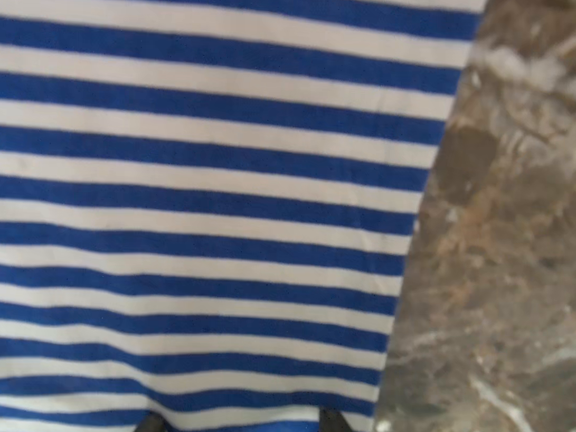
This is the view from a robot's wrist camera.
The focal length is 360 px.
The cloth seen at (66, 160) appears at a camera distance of 3 in.
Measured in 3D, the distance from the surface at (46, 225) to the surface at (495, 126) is 4 in.
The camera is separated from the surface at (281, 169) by 3 in.
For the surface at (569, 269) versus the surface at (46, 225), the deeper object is the surface at (569, 269).
